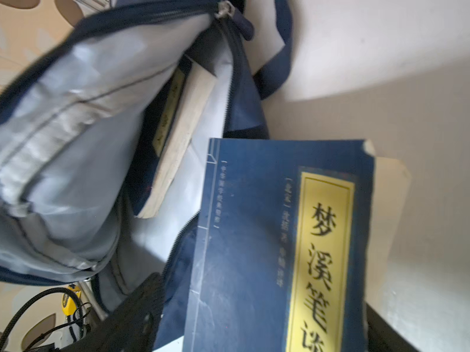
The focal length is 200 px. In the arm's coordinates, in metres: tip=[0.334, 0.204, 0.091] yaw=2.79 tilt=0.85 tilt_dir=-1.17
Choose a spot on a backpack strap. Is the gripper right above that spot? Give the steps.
Backpack strap: at (271, 76)
Going straight down, the gripper lands at: (302, 251)
Error right in the image ≈ -0.021 m
Error up in the image ≈ 0.140 m
Image right, in the arm's axes = (cos(yaw), sin(yaw)) = (cos(2.79), sin(2.79)) = (-0.939, 0.344)
Image up, in the arm's axes = (-sin(yaw), cos(yaw)) = (-0.344, -0.939)
Move = error right × image right + error up × image up = -0.021 × (-0.939, 0.344) + 0.140 × (-0.344, -0.939) = (-0.028, -0.139) m
New position = tip + move = (0.334, 0.204) + (-0.028, -0.139) = (0.306, 0.065) m
Distance to move = √((-0.028)² + (-0.139)²) = 0.142 m
Lined up (within 0.02 m)? 0.142 ≥ 0.02, so no
